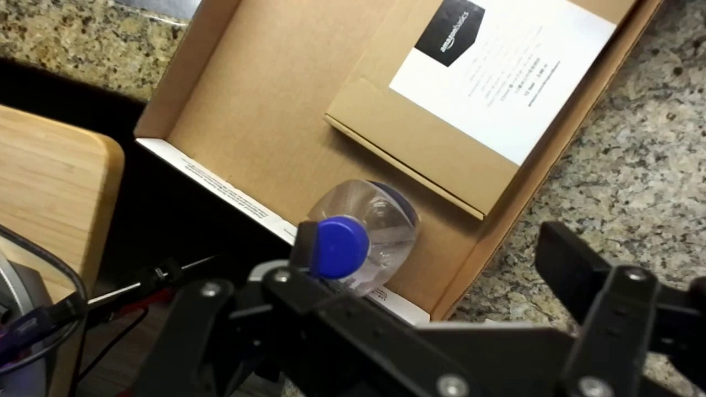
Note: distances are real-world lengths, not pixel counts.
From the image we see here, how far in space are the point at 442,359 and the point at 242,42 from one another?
0.390 meters

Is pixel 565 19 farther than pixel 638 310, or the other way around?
pixel 565 19

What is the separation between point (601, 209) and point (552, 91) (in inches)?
4.26

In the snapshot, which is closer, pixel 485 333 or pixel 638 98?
pixel 485 333

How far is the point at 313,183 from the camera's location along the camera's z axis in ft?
1.258

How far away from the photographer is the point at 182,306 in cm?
10.0

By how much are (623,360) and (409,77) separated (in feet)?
0.969

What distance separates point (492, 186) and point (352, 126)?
12.7 centimetres

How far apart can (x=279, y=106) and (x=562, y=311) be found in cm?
31.4

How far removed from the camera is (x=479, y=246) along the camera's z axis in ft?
1.139

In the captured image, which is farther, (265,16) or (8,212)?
(265,16)

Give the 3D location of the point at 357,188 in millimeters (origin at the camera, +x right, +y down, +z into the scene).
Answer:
(1, -6, 240)

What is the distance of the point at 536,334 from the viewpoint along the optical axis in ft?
0.309

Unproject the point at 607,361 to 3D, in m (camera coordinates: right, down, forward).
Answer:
(0.046, 0.030, 0.074)

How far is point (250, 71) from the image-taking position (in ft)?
1.293

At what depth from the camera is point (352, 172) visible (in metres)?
0.375

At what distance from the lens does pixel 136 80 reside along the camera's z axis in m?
0.422

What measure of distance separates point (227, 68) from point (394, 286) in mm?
265

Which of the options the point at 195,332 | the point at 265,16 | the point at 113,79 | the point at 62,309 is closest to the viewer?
the point at 195,332

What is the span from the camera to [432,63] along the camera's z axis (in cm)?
33.6

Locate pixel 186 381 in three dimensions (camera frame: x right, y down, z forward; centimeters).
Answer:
(-3.3, 3.5, 7.8)

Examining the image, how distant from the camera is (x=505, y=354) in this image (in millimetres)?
88

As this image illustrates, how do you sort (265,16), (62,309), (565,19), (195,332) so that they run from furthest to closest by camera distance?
1. (265,16)
2. (565,19)
3. (62,309)
4. (195,332)
